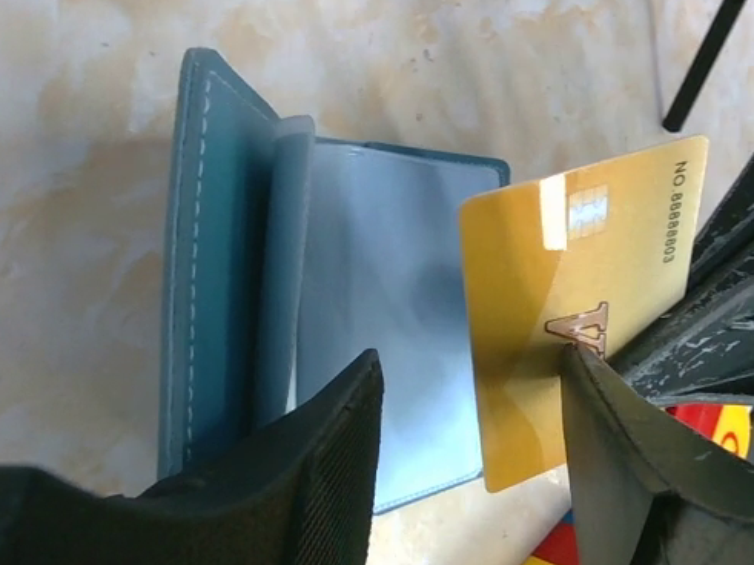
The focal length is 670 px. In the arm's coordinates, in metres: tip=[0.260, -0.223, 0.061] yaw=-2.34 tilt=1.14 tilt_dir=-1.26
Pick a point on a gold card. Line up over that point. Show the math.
Gold card: pixel (576, 237)
Spot straight below the gripper: (476, 361)
Gap right in the image ≈ -0.002 m
Gap up in the image ≈ 0.025 m
Image right, in the arm's axes = (cos(yaw), sin(yaw)) = (cos(-2.34), sin(-2.34)) = (-0.696, -0.718)
Image up, in the arm's axes = (-sin(yaw), cos(yaw)) = (0.718, -0.696)
Move = gap right · image right + gap up · image up = -0.002 · (-0.696, -0.718) + 0.025 · (0.718, -0.696) = (0.019, -0.016) m
Target = tip + move = (0.260, -0.223) + (0.019, -0.016) = (0.279, -0.239) m
Distance to move = √(0.019² + (-0.016)²) = 0.025 m
Lined up already (within 0.02 m)? 0.025 ≥ 0.02, so no
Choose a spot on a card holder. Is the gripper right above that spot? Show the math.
Card holder: pixel (272, 278)
Spot straight below the gripper: (476, 361)
Gap right in the image ≈ -0.046 m
Gap up in the image ≈ 0.017 m
Image right, in the arm's axes = (cos(yaw), sin(yaw)) = (cos(-2.34), sin(-2.34)) = (-0.696, -0.718)
Image up, in the arm's axes = (-sin(yaw), cos(yaw)) = (0.718, -0.696)
Move = gap right · image right + gap up · image up = -0.046 · (-0.696, -0.718) + 0.017 · (0.718, -0.696) = (0.044, 0.021) m
Target = tip + move = (0.260, -0.223) + (0.044, 0.021) = (0.304, -0.202) m
Distance to move = √(0.044² + 0.021²) = 0.049 m
Lined up (within 0.02 m)? 0.049 ≥ 0.02, so no
